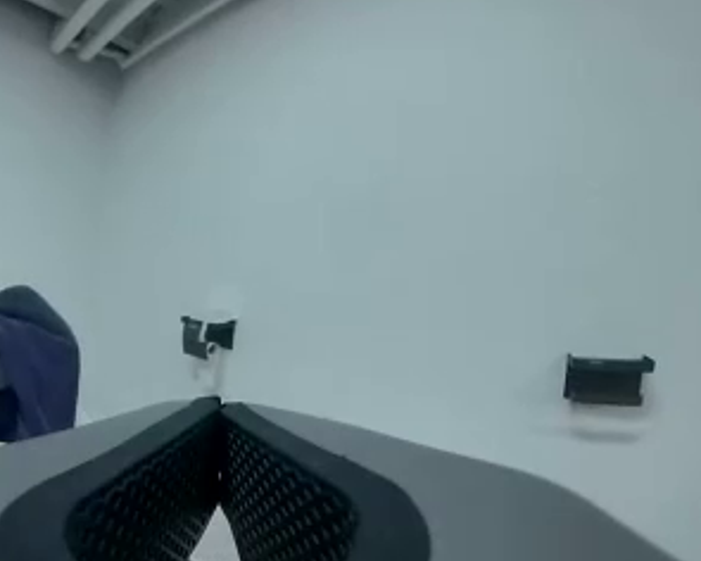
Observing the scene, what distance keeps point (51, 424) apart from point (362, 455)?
0.215m

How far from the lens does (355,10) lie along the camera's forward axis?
1043 mm

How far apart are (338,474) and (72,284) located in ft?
6.644

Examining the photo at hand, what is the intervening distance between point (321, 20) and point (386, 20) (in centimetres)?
25.6

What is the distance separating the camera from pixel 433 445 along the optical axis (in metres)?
0.898

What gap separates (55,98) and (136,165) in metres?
0.664

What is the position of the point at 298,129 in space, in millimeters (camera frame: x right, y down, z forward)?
(-153, -494, 1116)

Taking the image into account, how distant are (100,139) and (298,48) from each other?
4.419 feet

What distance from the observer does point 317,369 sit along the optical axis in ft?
3.415

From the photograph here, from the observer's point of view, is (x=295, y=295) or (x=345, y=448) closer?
(x=345, y=448)

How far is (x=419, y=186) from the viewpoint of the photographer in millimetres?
956

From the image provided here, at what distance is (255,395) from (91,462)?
1.134 m

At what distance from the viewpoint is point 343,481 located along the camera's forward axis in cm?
7.4

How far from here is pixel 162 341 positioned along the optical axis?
1.323 metres

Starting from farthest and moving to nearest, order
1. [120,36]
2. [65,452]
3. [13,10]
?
1. [120,36]
2. [13,10]
3. [65,452]

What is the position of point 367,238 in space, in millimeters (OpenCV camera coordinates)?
(47, -112, 1006)

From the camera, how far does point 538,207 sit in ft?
2.752

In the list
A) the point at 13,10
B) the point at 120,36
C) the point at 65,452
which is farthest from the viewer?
the point at 120,36

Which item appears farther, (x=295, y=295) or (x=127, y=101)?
(x=127, y=101)

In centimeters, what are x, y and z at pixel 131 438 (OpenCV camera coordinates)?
(-5.2, 4.2, 7.7)

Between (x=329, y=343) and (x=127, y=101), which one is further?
(x=127, y=101)

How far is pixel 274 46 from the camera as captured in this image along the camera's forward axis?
1.180 meters

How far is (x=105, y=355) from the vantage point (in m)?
1.486
